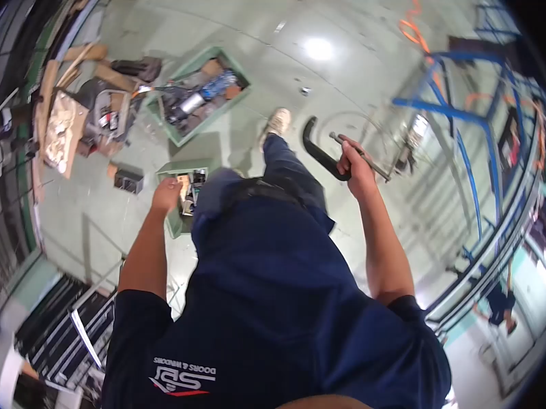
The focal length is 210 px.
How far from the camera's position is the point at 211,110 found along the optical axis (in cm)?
104.3

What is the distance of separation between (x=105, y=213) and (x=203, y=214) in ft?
4.668

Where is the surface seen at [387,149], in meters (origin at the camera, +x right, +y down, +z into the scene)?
(0.842, -0.396, 1.333)

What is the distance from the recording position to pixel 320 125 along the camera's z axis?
122.5cm

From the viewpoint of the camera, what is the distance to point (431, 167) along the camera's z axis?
142.2cm

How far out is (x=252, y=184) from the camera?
514 millimetres

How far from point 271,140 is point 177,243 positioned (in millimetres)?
1195

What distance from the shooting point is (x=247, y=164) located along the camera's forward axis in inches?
50.50

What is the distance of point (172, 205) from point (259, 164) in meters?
0.807

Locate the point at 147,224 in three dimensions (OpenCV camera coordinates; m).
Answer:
(-0.280, 0.044, 0.410)

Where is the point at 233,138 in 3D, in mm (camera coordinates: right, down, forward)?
(-233, -399, 1203)

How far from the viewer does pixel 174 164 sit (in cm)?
122.8

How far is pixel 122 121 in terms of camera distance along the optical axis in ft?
2.750

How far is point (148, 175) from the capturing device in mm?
1253

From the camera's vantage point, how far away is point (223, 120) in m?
1.157

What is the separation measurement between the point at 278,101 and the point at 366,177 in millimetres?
907

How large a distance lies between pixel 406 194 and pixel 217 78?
1.625 m

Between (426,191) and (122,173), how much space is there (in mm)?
2530
